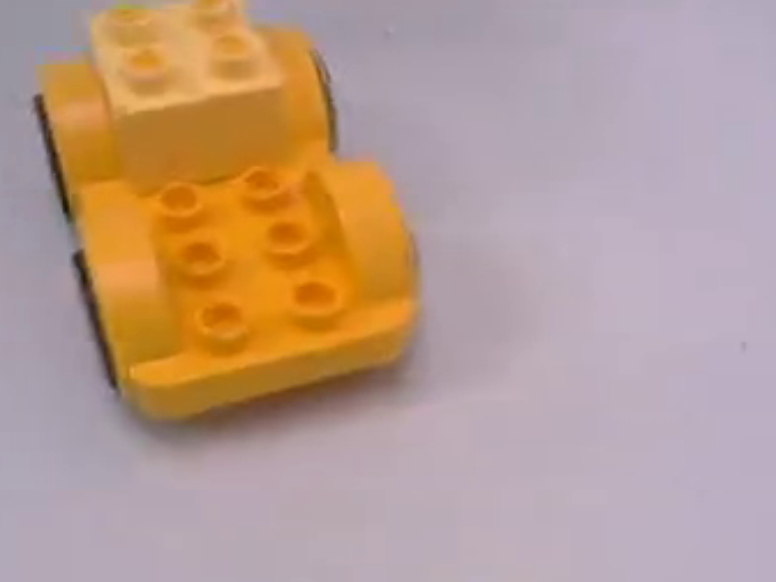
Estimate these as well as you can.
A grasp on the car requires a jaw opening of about 52 mm.
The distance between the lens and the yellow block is 170 mm.
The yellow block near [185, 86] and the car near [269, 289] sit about 43 mm from each other.
